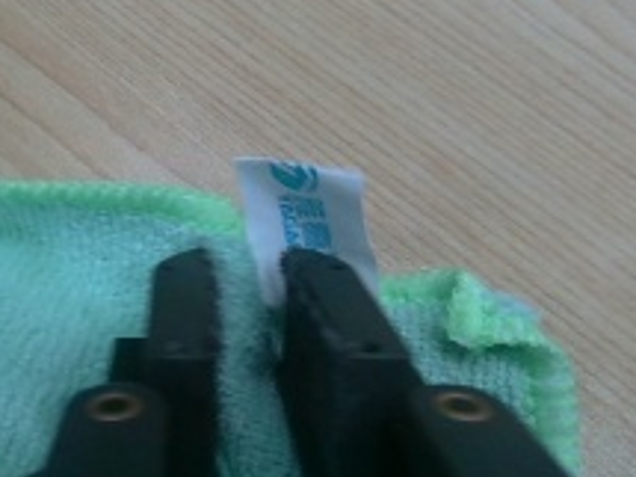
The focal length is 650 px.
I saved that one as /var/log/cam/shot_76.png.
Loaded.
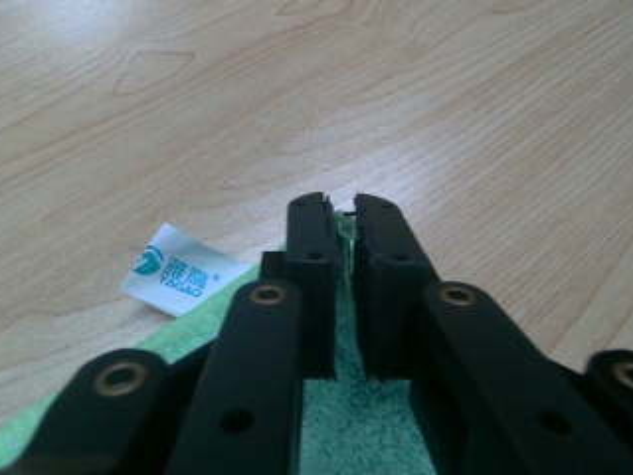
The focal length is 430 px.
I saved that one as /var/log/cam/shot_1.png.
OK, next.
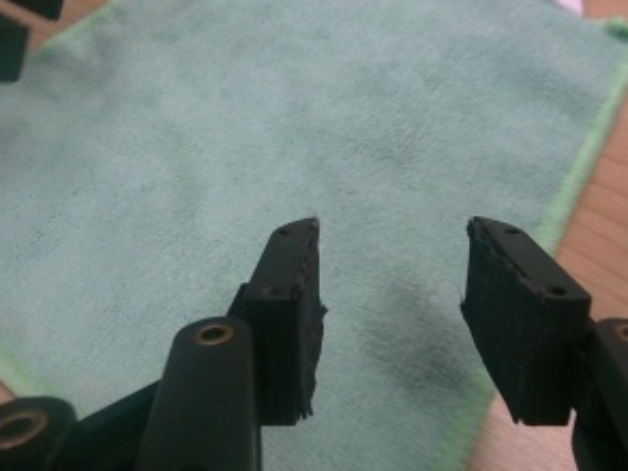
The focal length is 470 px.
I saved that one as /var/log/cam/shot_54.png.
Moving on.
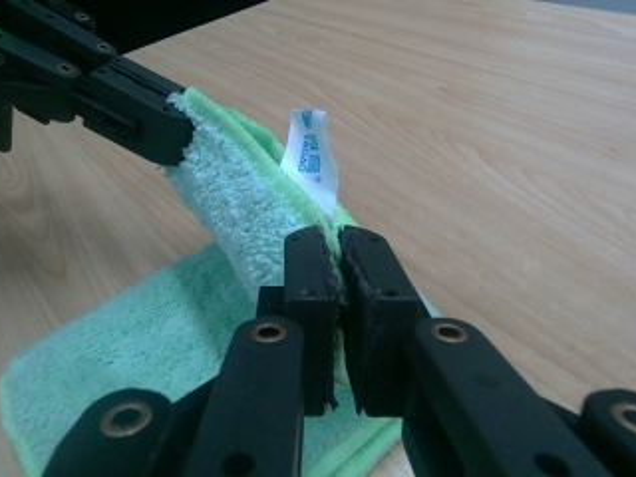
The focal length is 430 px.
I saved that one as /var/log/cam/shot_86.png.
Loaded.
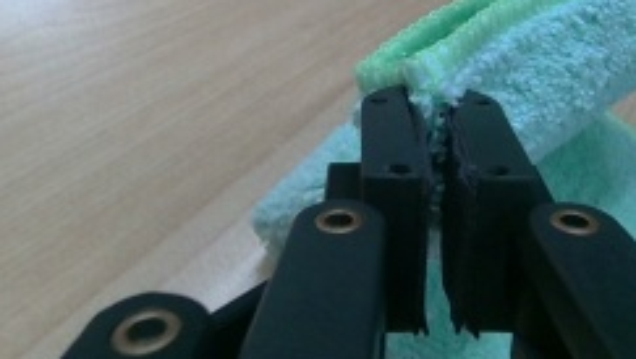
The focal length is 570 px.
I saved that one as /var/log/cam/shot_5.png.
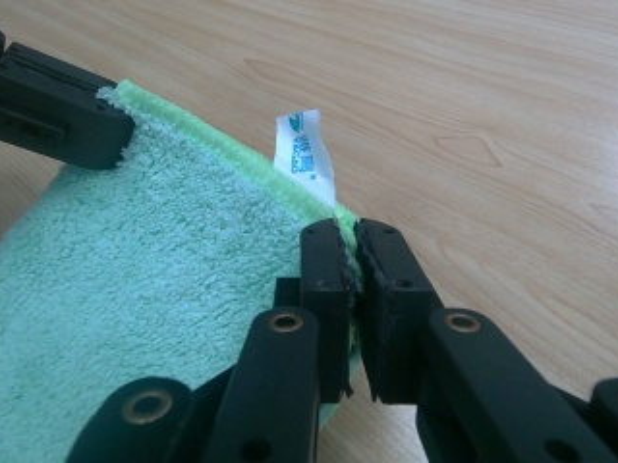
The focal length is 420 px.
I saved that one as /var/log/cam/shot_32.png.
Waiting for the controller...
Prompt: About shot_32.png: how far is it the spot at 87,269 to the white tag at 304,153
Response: approx. 2.5 inches

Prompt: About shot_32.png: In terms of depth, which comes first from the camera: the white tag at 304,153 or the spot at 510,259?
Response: the white tag at 304,153

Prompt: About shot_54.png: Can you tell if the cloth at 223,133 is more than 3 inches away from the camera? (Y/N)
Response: Y

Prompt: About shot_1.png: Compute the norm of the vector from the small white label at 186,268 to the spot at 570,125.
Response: approx. 5.9 inches

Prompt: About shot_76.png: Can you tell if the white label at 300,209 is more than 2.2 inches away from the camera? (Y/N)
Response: Y

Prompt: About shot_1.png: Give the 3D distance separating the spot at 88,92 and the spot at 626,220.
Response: approx. 7.4 inches

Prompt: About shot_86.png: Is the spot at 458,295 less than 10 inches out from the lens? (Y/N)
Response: Y

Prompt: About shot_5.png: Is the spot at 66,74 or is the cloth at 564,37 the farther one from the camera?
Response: the spot at 66,74

